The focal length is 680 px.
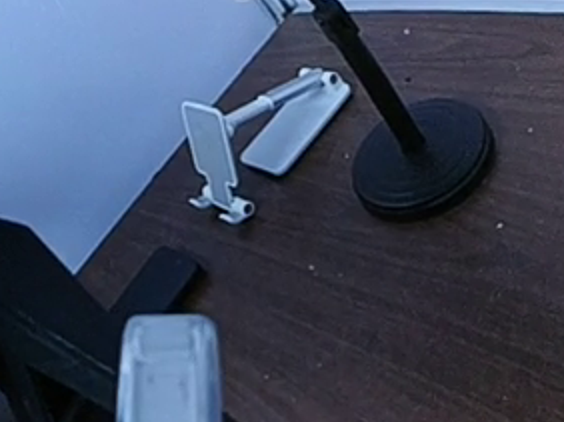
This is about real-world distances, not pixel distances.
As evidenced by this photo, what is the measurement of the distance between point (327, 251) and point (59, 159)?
1.132 ft

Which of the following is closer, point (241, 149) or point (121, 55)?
point (241, 149)

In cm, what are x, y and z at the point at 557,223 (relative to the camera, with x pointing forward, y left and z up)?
(40.7, -17.4, -0.6)

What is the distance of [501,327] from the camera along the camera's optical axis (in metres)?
0.38

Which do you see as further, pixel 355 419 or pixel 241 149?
pixel 241 149

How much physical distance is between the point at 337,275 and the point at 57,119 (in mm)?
375

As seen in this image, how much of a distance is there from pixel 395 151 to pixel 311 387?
188 mm

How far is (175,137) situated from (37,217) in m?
0.19

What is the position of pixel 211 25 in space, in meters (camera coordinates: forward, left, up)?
(0.791, 0.081, 0.223)

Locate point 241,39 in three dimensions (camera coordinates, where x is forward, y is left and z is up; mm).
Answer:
(820, 47, 212)

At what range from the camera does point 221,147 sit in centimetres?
55.0

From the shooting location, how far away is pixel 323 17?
16.22 inches

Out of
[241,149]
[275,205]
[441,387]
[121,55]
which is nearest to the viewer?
[441,387]

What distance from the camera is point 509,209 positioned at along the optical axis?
43.5 centimetres

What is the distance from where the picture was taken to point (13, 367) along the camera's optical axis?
137 mm

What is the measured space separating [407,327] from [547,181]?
0.444 ft

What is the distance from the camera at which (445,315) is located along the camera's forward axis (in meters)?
0.41

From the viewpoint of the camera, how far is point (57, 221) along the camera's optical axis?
71.1 cm

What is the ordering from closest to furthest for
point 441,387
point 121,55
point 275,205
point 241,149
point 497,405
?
point 497,405
point 441,387
point 275,205
point 241,149
point 121,55

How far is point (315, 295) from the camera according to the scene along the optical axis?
480 mm

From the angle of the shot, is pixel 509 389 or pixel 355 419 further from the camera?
pixel 355 419

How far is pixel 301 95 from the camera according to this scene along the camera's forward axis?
2.004 ft

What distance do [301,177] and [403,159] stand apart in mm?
109
